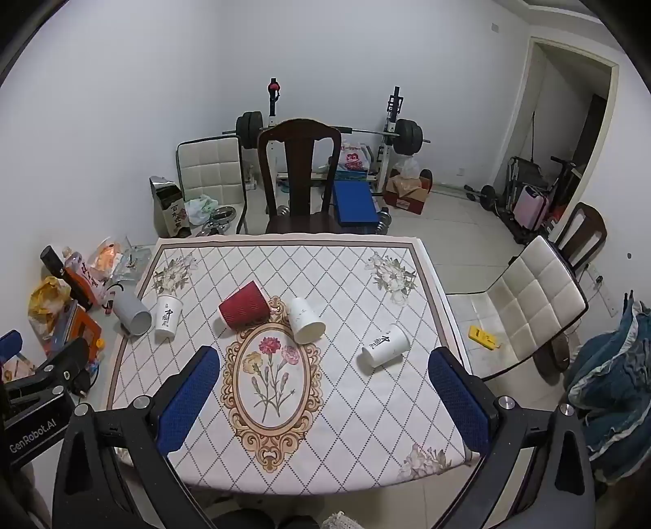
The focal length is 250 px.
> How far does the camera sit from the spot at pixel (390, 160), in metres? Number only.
2.124
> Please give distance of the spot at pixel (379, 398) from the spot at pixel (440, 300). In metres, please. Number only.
0.338
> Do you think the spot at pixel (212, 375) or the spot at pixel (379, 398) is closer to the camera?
spot at pixel (212, 375)
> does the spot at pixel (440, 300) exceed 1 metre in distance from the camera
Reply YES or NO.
NO
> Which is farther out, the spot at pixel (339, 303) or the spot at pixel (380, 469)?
spot at pixel (339, 303)
